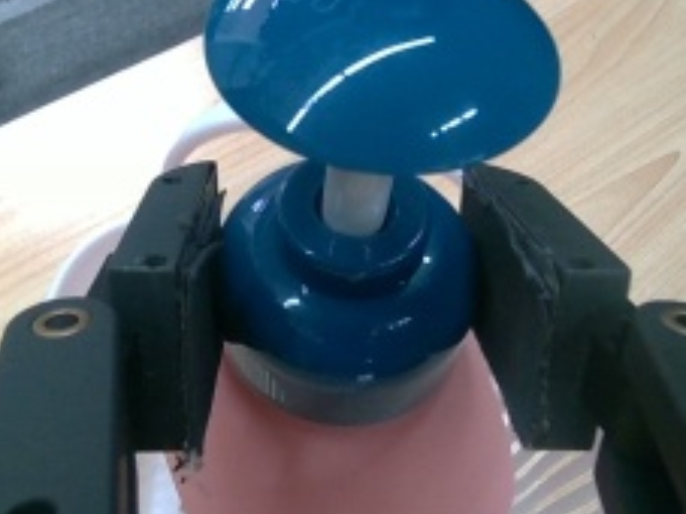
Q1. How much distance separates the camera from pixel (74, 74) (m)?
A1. 1.285 meters

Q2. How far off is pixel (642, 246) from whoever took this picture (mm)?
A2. 287 millimeters

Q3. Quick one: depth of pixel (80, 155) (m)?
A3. 0.311 meters

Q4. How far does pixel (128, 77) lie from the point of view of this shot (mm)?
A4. 343 millimeters

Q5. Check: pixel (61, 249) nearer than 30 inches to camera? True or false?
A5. true

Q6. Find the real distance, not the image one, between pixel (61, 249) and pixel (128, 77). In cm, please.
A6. 11.4 centimeters

